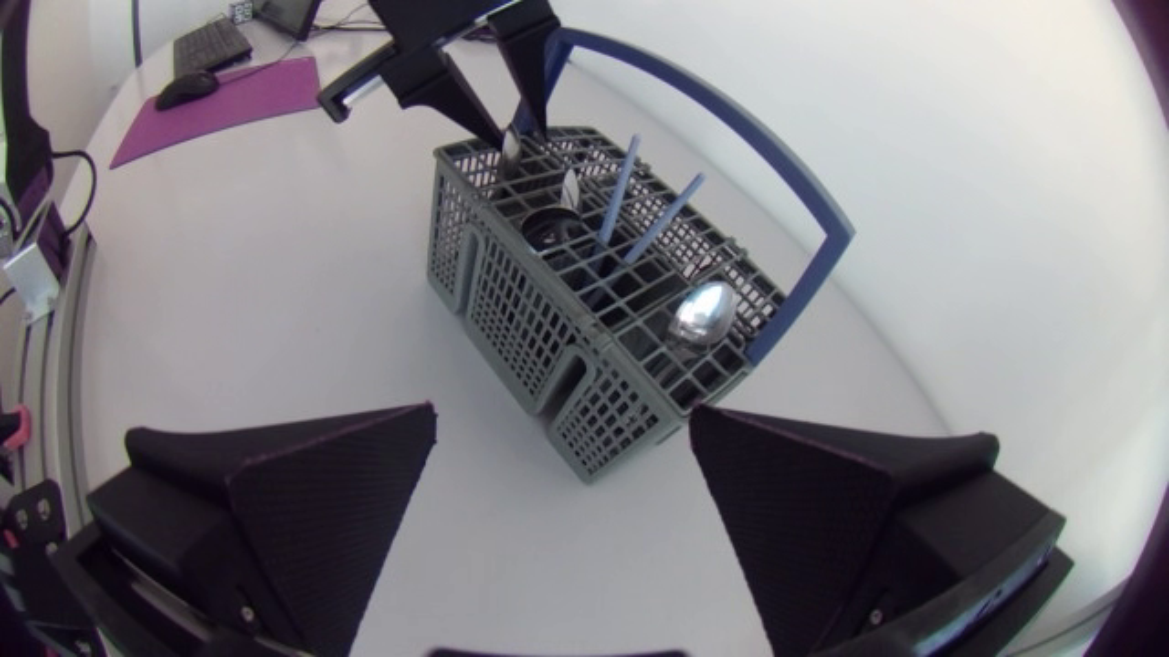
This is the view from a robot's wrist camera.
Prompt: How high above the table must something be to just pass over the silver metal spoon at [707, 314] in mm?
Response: 153

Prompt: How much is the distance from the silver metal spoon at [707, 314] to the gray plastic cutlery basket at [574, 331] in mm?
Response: 66

